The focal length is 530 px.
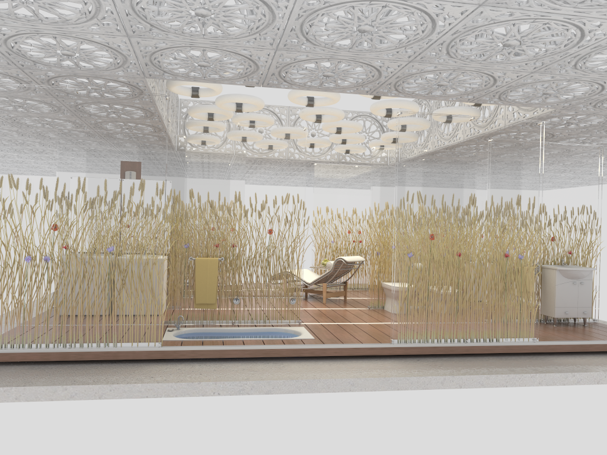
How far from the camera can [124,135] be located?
5329 mm

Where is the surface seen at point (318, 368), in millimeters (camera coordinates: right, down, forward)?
(155, 1448, 5385)

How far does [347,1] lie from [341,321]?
4.64m

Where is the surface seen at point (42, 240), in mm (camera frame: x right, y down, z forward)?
(-2580, 126, 5194)

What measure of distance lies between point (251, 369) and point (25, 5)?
368 centimetres

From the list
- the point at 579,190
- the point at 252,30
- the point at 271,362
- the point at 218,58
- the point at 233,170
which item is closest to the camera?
the point at 252,30

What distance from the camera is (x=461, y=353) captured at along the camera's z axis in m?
6.22

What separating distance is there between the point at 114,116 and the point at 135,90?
0.83 meters

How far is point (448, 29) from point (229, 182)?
359 cm

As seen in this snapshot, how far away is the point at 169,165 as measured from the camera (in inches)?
261

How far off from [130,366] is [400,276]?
118 inches

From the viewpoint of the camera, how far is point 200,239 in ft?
22.0

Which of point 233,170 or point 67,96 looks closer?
point 67,96

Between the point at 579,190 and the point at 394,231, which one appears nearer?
the point at 394,231

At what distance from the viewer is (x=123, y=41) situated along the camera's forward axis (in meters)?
4.43

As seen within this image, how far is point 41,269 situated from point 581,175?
23.6ft

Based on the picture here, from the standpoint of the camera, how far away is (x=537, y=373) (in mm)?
5435

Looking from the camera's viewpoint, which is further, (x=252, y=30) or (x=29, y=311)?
(x=29, y=311)

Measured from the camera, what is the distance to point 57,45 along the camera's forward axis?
455 centimetres

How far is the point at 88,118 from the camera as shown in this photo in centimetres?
527

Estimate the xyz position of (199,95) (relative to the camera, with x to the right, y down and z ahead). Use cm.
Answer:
(-140, -177, 705)

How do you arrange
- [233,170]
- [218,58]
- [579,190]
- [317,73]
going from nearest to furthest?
[218,58] → [317,73] → [233,170] → [579,190]

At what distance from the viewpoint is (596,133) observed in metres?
7.80
